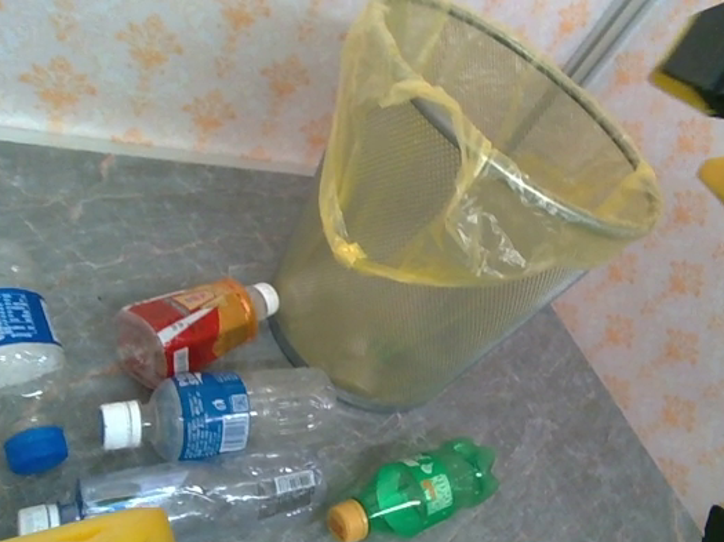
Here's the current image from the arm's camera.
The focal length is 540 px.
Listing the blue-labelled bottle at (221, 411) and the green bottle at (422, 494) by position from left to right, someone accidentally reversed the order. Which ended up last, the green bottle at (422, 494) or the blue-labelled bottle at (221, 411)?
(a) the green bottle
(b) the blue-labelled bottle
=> (b)
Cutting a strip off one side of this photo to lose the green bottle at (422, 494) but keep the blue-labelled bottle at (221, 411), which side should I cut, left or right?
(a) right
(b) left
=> (a)
